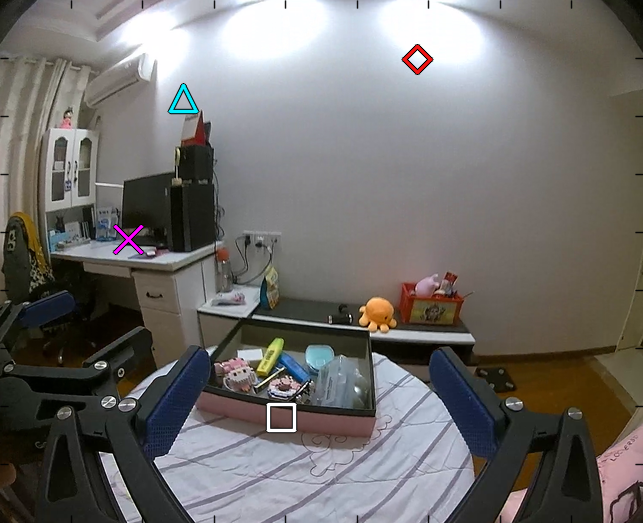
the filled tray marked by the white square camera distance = 32 cm
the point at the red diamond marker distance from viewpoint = 116 cm
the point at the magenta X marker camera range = 161 cm
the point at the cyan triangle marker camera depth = 139 cm
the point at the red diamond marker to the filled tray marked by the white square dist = 179 cm
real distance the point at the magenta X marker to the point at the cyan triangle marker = 111 cm
